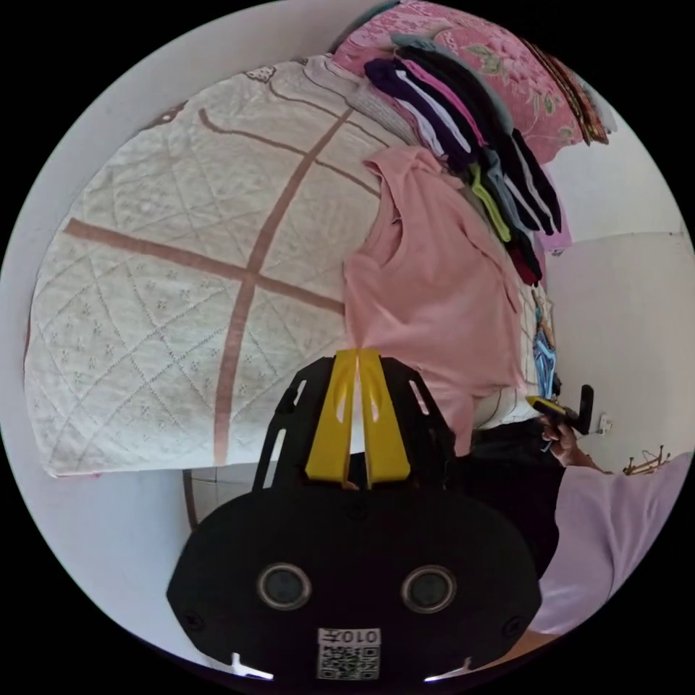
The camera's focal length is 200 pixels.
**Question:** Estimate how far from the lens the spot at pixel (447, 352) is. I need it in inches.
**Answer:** Around 12.6 in.

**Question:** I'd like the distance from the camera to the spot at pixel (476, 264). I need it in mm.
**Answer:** It's roughly 420 mm from the lens.

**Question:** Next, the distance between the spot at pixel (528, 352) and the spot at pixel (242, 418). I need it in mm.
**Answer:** The distance is about 1067 mm.

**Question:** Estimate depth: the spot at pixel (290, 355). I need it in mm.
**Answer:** I'd estimate 189 mm.

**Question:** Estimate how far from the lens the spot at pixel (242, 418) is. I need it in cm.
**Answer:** Its depth is about 16.2 cm.

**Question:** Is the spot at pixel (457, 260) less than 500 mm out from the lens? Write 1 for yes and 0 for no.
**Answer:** 1

